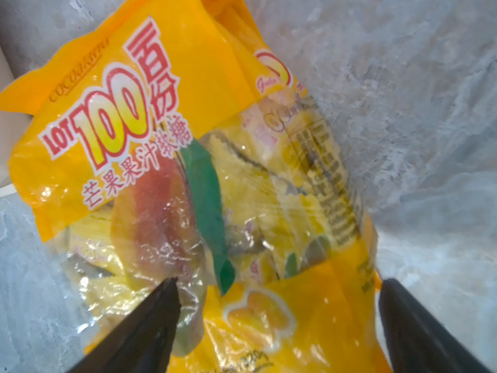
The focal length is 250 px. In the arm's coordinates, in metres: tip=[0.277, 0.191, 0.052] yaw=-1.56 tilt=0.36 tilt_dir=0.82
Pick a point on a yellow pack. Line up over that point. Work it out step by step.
Yellow pack: pixel (177, 171)
Spot straight below the gripper: (285, 293)
Gap right in the image: about -0.039 m
Gap up in the image: about 0.043 m
Image right, in the arm's axes = (cos(yaw), sin(yaw)) = (cos(-1.56), sin(-1.56)) = (0.011, -1.000)
Image up, in the arm's axes = (-sin(yaw), cos(yaw)) = (1.000, 0.011)
Move = gap right * image right + gap up * image up = -0.039 * (0.011, -1.000) + 0.043 * (1.000, 0.011) = (0.043, 0.039) m
Target = tip + move = (0.277, 0.191) + (0.043, 0.039) = (0.320, 0.230) m
Distance to move = sqrt(0.043^2 + 0.039^2) = 0.058 m
Already lined up (within 0.02 m)? 0.058 >= 0.02, so no
